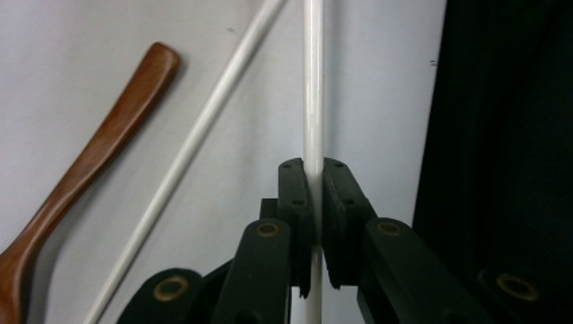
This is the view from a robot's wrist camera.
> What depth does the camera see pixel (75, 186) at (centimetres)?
It's roughly 12.4 centimetres from the lens.
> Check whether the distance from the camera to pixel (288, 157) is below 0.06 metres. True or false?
False
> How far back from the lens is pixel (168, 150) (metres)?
Roughly 0.133 metres from the viewpoint.
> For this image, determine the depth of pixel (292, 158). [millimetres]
Depth: 133 millimetres.
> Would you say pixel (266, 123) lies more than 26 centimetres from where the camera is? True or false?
False
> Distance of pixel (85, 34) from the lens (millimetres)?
Somewhere near 138 millimetres.
